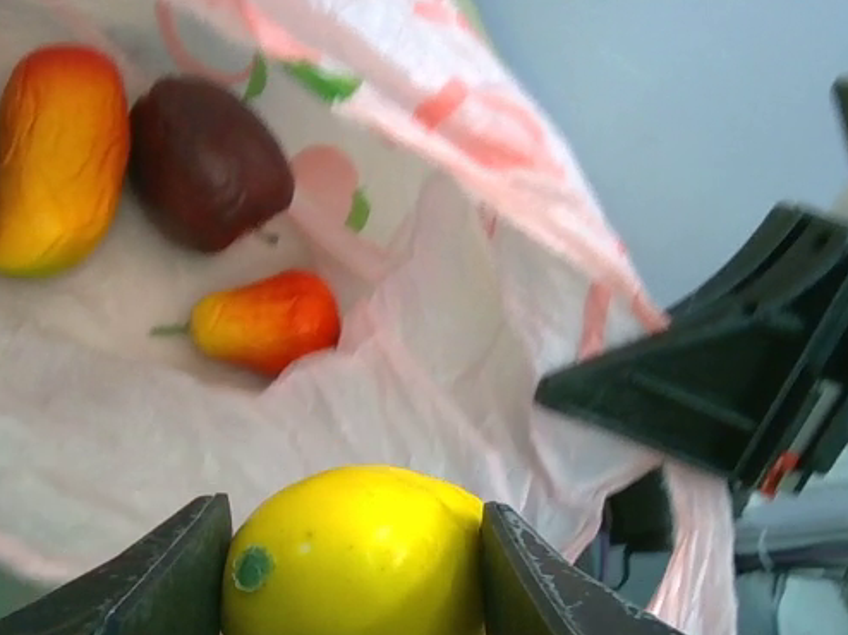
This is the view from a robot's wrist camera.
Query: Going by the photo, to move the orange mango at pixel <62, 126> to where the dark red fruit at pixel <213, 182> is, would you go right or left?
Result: right
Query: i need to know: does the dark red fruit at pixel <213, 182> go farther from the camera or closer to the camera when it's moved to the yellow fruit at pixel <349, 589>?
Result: closer
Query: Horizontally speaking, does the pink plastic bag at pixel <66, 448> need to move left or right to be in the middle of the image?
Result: right
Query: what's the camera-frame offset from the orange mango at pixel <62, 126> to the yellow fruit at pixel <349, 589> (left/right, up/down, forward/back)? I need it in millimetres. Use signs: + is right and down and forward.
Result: (+132, +145, -188)
